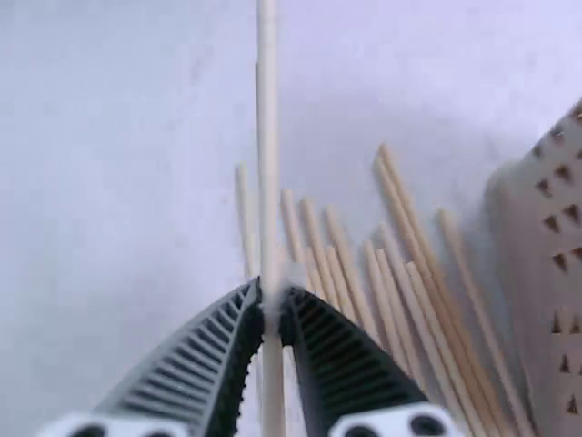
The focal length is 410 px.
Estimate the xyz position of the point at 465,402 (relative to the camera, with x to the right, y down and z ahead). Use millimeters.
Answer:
(81, 85, 193)

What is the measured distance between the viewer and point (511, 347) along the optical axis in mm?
199

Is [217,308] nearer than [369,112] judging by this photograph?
Yes

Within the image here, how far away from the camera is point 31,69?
10.95 inches

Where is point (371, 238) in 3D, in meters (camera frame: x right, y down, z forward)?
(0.043, 0.010, 0.221)

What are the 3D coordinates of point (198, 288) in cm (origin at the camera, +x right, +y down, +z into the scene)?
(-5.1, 3.8, 22.5)

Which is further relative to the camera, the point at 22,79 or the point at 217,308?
the point at 22,79

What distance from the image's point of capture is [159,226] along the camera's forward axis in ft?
0.779

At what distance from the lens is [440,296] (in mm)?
206

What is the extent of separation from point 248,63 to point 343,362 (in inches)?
8.38

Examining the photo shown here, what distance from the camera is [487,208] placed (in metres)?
0.217

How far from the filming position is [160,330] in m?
0.222

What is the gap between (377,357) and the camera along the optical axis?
94mm

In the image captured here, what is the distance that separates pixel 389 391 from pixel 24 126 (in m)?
0.283

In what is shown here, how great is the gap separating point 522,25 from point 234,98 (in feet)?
0.577

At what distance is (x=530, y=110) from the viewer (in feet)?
0.747

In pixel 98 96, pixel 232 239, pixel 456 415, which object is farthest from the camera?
pixel 98 96

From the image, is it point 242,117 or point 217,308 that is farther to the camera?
point 242,117

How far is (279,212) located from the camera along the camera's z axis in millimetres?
231

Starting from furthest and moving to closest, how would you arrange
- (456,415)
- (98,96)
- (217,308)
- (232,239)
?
(98,96) > (232,239) > (456,415) > (217,308)

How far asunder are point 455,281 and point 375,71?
130 mm

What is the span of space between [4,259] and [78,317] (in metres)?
0.063

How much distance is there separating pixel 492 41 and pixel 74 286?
0.918 ft
